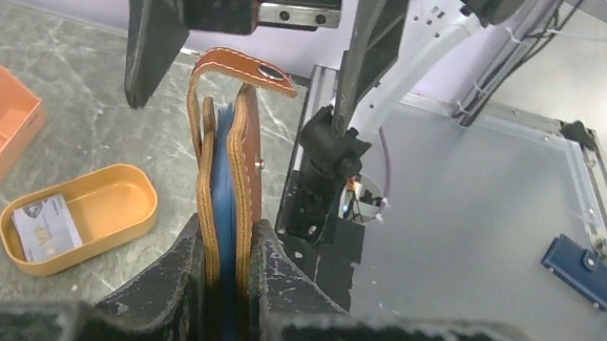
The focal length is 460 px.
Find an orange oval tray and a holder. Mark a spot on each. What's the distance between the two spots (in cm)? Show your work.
Orange oval tray: pixel (121, 201), depth ≈ 63.3 cm
Holder: pixel (231, 168), depth ≈ 12.5 cm
Offset across the image ≈ 18.6 cm
Depth offset = 63.3 - 12.5 = 50.8 cm
Distance = √(offset across the image² + depth offset²) = √(18.6² + 50.8²) = 54.1 cm
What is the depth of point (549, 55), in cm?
88.7
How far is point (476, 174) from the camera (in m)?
0.787
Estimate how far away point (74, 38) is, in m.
0.830
